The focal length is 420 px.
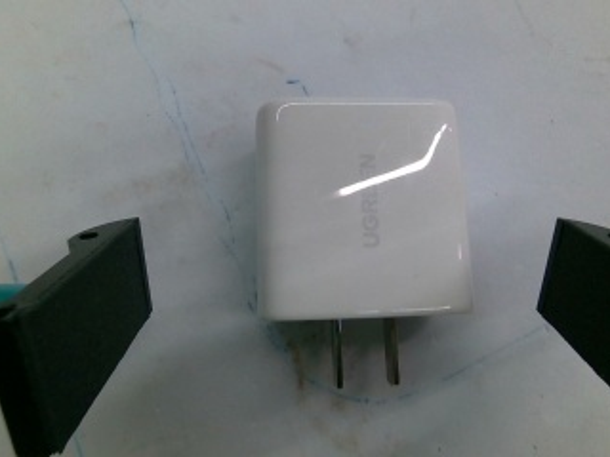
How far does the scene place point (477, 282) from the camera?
11.4cm

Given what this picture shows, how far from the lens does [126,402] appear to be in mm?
102

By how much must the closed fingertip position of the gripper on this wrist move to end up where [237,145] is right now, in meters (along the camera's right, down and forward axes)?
(-0.029, -0.025, 0.005)

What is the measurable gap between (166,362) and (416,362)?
6.5 centimetres

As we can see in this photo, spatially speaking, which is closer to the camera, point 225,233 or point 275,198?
point 275,198

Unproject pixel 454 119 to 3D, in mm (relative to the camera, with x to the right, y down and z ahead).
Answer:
(33, -25, 92)

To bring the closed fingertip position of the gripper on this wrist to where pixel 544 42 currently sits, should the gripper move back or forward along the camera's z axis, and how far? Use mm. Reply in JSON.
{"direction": "forward", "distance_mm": 18}

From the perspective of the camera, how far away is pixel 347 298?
83 millimetres

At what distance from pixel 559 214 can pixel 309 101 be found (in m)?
0.082

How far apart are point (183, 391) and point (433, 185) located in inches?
3.07

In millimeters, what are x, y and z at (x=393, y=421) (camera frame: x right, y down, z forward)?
(23, 50, 106)

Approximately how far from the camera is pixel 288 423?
0.341ft

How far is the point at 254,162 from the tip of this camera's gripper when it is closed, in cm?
3.2

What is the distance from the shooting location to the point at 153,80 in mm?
118

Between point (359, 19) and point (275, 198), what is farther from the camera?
point (359, 19)

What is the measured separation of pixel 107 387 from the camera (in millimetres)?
102

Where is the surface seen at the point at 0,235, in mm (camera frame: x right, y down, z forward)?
(-79, 2, 107)

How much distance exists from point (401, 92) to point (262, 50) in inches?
1.70

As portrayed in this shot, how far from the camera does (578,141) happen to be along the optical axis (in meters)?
0.124

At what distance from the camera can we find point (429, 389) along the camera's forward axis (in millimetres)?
108

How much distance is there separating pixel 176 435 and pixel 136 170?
2.73 inches

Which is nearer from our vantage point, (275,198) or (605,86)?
(275,198)

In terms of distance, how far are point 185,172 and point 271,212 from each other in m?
0.040

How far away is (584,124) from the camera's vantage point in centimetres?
12.5

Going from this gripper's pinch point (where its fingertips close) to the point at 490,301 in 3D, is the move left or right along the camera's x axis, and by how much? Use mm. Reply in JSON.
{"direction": "right", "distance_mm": 41}
